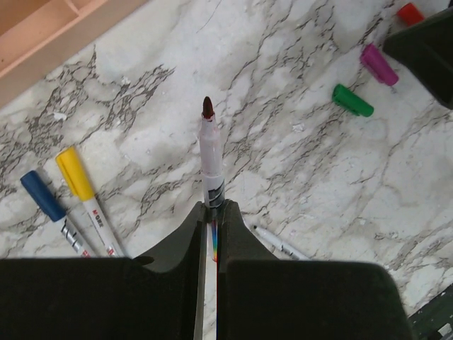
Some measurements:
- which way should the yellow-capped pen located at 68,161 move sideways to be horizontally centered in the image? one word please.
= right
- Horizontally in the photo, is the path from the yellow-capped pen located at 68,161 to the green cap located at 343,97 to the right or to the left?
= right
